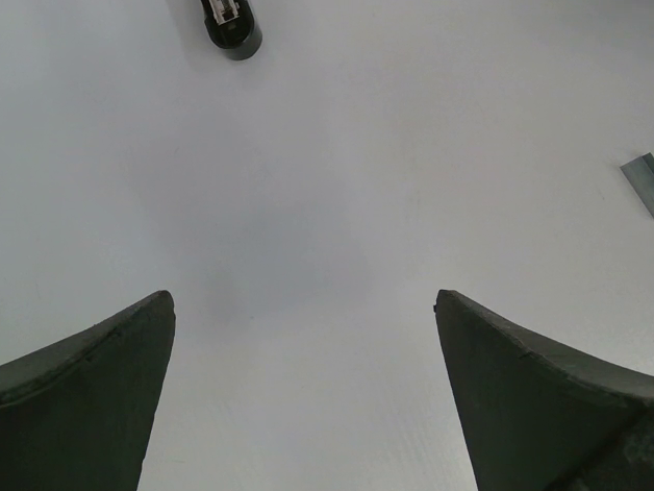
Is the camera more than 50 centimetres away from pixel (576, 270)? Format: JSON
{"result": false}
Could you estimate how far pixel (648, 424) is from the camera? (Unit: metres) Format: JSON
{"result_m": 0.06}
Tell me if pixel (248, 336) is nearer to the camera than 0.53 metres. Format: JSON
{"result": true}
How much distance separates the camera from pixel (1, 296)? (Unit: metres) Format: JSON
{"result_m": 0.28}
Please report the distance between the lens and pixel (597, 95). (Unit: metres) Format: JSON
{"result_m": 0.25}
